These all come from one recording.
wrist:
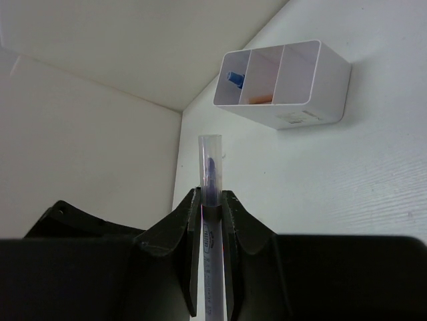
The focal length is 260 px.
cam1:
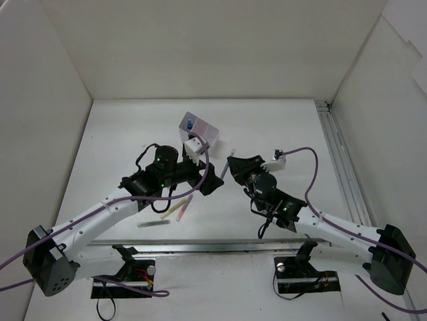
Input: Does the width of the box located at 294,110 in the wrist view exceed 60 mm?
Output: yes
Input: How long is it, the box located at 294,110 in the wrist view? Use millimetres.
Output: 200 mm
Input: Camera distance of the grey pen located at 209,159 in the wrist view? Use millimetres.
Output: 142 mm
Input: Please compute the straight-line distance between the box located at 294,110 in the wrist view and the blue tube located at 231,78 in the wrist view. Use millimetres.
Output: 112 mm
